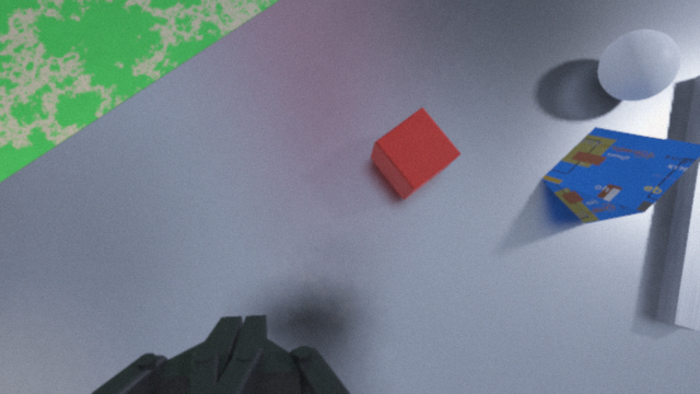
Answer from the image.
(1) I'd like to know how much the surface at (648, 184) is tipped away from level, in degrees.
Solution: 54
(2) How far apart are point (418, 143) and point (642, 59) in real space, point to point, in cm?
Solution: 14.2
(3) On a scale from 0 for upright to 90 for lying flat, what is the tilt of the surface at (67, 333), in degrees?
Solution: 90
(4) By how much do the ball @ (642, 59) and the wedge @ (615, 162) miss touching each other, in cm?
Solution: 2.0
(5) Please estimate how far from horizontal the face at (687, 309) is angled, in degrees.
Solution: 0
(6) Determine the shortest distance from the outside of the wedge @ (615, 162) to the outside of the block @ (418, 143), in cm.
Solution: 6.2
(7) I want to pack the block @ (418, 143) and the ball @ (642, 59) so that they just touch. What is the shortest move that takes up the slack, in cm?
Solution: 11.2
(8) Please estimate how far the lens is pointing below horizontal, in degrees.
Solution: 80
